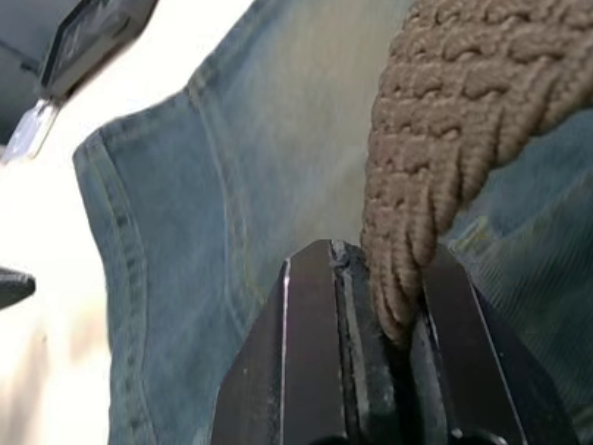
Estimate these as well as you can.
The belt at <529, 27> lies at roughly 2.4 inches from the camera.
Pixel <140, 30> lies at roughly 21.9 inches from the camera.
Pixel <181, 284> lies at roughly 10.9 inches from the camera.
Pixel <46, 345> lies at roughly 15.3 inches from the camera.
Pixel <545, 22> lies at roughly 2.3 inches from the camera.
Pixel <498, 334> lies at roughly 2.6 inches from the camera.
